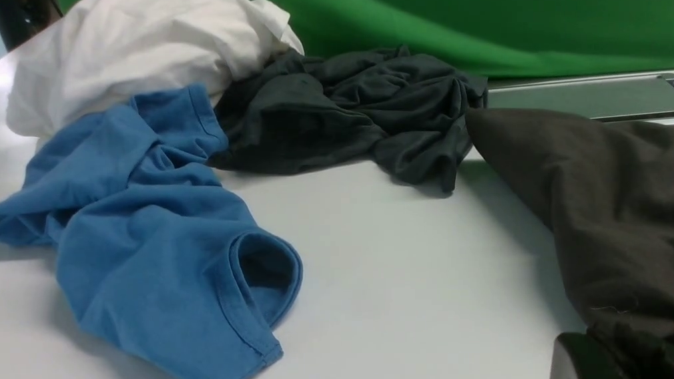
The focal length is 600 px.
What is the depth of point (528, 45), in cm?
61.8
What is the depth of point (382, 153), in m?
0.515
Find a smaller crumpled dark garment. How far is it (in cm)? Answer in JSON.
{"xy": [353, 119], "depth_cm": 50.6}
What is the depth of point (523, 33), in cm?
61.1
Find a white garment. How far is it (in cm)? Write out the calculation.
Pixel: (139, 43)
Edges: (13, 78), (282, 9)
Apparent size = √((282 - 13)² + (78 - 9)²) = 278 px
True size ≈ 23.6 cm
Distance from the camera = focal length · true size / apparent size = 600 · 23.6 / 278 = 50.9 cm
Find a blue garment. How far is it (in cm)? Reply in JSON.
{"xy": [152, 247], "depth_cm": 34.5}
